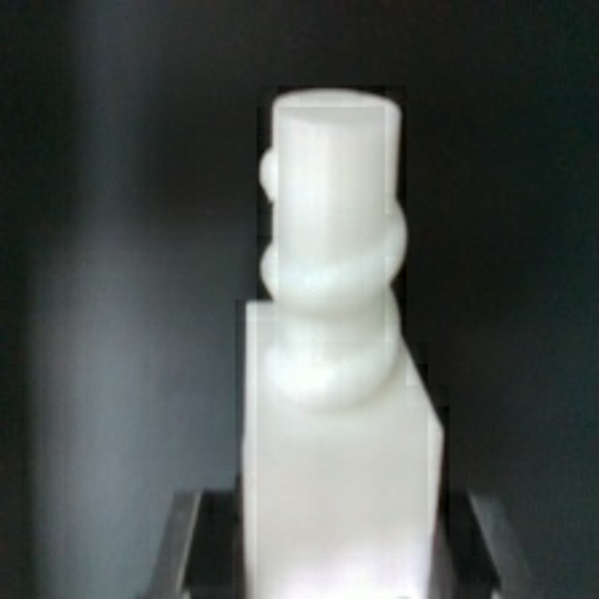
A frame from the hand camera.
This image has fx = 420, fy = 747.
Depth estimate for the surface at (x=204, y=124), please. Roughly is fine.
Maybe 9 cm.

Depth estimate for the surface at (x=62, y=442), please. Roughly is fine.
Maybe 11 cm.

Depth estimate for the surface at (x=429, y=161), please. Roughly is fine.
Maybe 10 cm.

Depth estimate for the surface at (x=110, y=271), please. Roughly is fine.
Maybe 10 cm.

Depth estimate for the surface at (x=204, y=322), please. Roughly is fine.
Maybe 10 cm.

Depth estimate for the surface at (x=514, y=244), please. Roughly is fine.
Maybe 11 cm.

